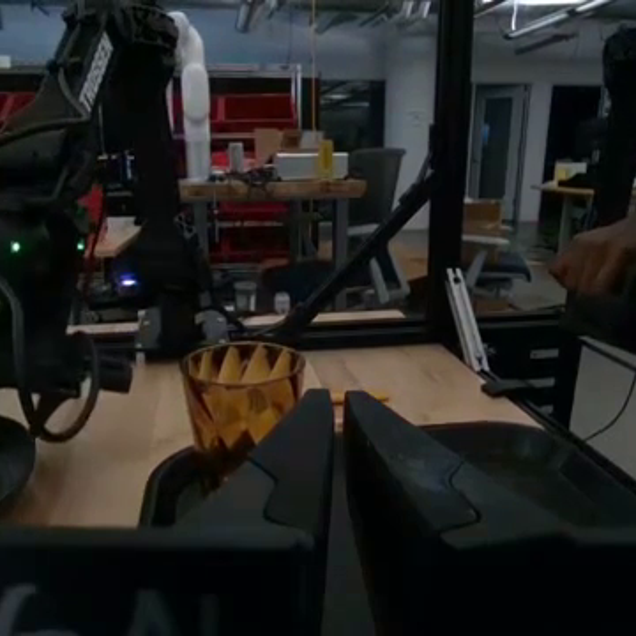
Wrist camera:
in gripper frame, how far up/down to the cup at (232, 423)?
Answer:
It's 5.7 inches down in the gripper's frame.
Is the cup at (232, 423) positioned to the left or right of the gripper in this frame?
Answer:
left
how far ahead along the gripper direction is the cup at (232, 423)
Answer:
Around 10.0 inches to go.
